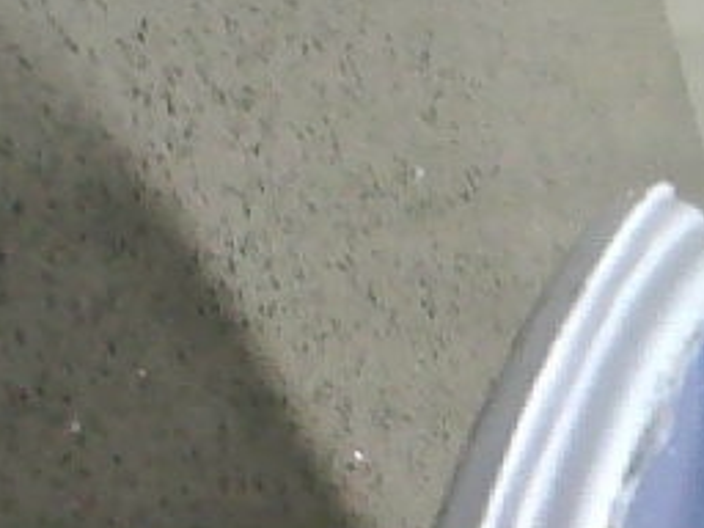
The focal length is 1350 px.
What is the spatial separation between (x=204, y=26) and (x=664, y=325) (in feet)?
0.589

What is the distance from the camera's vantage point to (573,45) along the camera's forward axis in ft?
1.554

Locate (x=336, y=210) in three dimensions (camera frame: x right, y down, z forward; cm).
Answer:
(-0.3, -1.2, 31.6)

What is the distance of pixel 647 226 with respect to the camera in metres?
0.113

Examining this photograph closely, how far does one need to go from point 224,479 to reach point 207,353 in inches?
1.00

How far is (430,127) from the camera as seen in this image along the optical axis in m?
0.364

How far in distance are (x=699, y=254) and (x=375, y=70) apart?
22.7cm

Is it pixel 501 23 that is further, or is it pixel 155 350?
pixel 501 23

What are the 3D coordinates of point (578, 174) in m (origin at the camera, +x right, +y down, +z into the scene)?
(0.080, -0.032, 0.474)

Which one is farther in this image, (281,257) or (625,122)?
(625,122)

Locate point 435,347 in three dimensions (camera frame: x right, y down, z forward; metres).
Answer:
(0.022, 0.022, 0.360)

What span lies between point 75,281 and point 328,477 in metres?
0.094

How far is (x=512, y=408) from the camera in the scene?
0.100 m

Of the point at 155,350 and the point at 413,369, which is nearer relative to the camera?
the point at 155,350

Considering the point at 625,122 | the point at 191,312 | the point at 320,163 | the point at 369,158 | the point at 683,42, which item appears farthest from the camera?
the point at 683,42

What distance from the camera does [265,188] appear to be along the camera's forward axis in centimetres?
28.9

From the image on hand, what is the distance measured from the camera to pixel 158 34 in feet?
0.848

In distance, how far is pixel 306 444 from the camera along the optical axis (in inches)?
11.74

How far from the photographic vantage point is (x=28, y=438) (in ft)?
0.726

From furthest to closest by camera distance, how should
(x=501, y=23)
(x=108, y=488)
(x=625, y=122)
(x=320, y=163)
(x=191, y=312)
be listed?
(x=625, y=122), (x=501, y=23), (x=320, y=163), (x=191, y=312), (x=108, y=488)

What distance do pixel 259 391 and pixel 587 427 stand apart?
187mm

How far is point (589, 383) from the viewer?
102 mm

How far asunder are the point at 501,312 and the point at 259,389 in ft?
0.451
